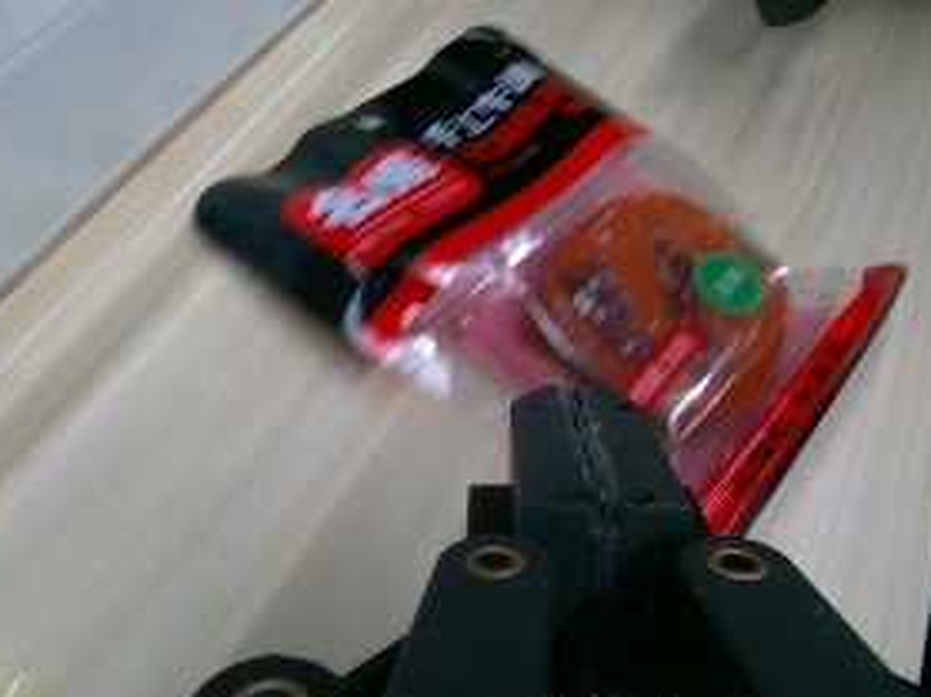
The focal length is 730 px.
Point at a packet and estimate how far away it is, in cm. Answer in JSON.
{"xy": [475, 221], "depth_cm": 17.3}
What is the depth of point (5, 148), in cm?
13.8
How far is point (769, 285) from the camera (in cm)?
17.3
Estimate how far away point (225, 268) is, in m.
0.177
